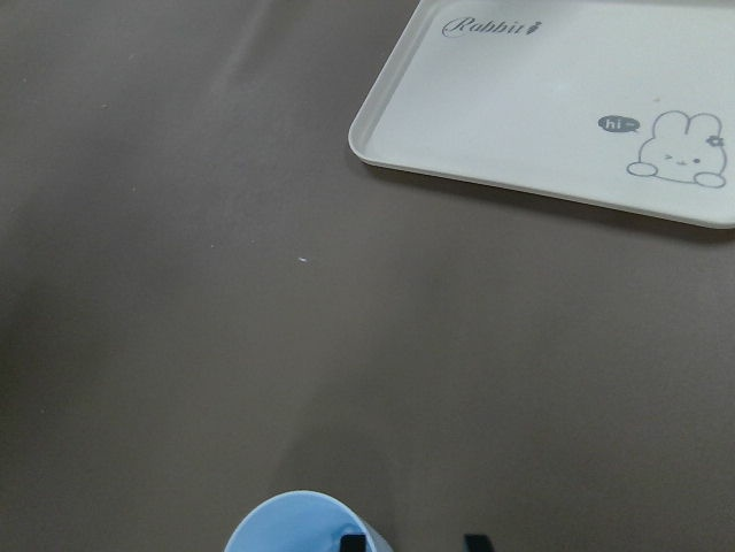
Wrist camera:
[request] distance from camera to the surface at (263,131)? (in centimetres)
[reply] 50.0 cm
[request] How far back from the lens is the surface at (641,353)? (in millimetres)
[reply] 312 mm
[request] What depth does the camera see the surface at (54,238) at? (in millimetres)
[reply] 512 mm
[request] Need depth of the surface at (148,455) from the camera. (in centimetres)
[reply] 37.1 cm
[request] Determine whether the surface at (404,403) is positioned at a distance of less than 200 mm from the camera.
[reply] no
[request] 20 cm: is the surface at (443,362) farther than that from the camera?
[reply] yes
